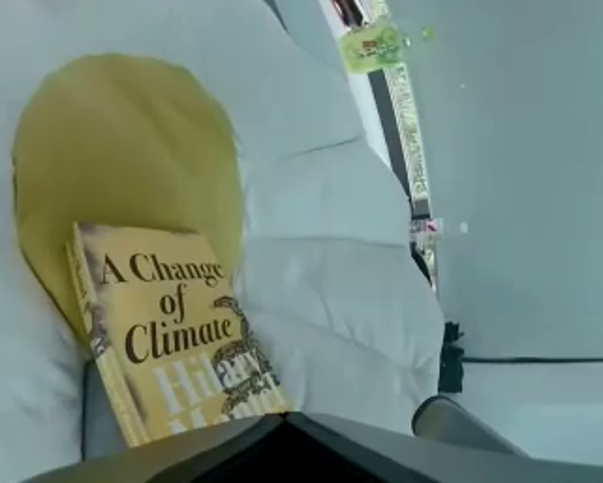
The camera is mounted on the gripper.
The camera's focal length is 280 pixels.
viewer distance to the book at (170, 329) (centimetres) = 21.4
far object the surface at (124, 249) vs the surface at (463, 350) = surface at (463, 350)
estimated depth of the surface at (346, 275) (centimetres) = 44.8
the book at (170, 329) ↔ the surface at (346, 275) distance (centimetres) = 29.7
